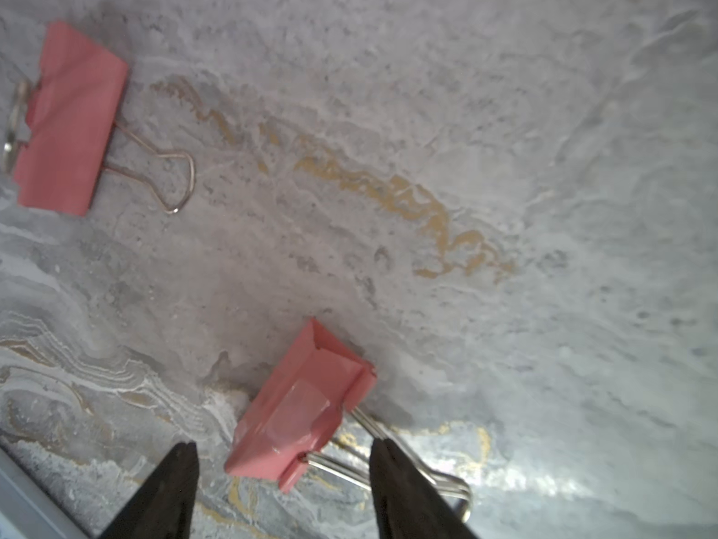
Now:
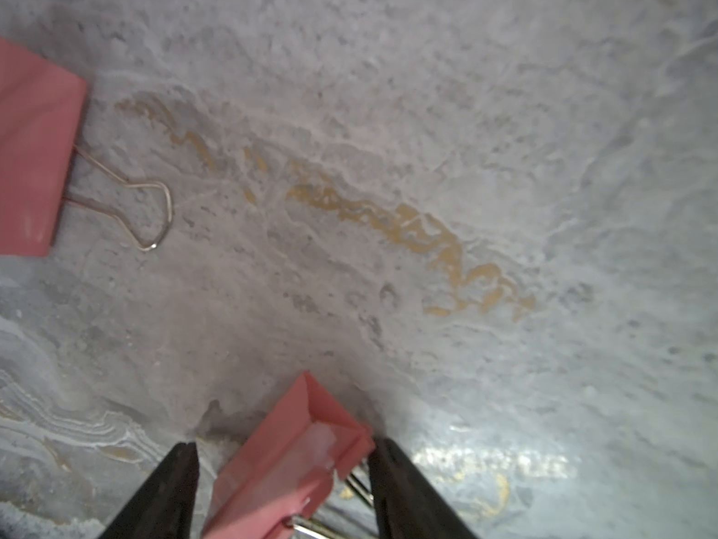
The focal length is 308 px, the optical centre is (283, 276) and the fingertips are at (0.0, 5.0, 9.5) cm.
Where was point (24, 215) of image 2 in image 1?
[70, 177]
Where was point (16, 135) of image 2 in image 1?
[68, 107]
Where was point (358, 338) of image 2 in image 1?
[354, 296]
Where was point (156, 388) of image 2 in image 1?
[172, 339]
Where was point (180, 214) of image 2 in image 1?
[201, 182]
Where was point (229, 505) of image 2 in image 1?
[246, 445]
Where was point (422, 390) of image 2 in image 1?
[411, 346]
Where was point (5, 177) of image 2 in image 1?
[57, 143]
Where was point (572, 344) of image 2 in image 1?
[549, 307]
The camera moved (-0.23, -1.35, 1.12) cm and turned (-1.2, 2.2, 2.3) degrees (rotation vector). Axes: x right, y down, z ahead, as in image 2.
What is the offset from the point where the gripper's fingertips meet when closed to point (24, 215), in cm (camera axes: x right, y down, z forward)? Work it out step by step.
Same point in image 1: (70, 177)
Lens distortion: small, but non-square pixels can throw off triangulation
Depth by eye ≈ 8.7 cm
Right of the camera = (x - centre x) · depth / focal length = (24 - 283) · 8.7 / 308 = -7.3 cm
Down from the camera = (y - centre y) · depth / focal length = (215 - 276) · 8.7 / 308 = -1.7 cm
Offset = (right, down, depth) - fingertips = (-7.3, -1.7, 8.7) - (0.0, 5.0, 9.5) = (-7.3, -6.7, -0.8) cm
Between the fingers? no
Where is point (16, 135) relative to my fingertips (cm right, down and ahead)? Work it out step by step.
Same point in image 1: (68, 107)
Lens distortion: small, but non-square pixels can throw off triangulation
Depth by eye ≈ 7.9 cm
Right of the camera ≈ -6.9 cm
Down from the camera ≈ -3.4 cm
Offset = (right, down, depth) - fingertips = (-6.9, -3.4, 7.9) - (0.0, 5.0, 9.5) = (-6.9, -8.4, -1.6) cm
Between the fingers? no
